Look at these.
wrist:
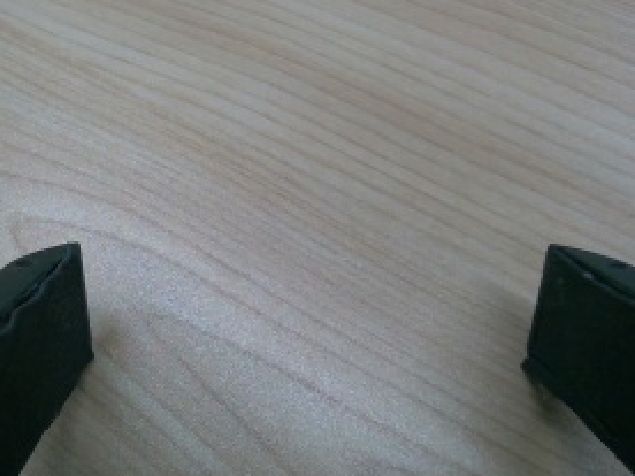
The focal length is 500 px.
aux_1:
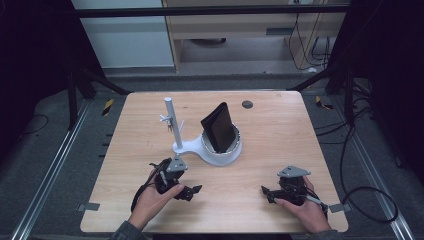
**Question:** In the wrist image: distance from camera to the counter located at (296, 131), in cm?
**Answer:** roughly 12.1 cm

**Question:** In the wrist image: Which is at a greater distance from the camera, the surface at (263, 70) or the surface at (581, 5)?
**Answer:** the surface at (581, 5)

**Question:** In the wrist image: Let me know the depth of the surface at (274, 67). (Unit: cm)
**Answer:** roughly 13.0 cm

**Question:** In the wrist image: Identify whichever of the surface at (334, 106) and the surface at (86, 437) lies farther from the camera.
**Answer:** the surface at (334, 106)

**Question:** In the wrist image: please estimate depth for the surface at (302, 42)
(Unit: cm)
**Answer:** roughly 13.5 cm

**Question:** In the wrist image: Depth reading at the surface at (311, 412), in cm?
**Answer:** roughly 9.1 cm

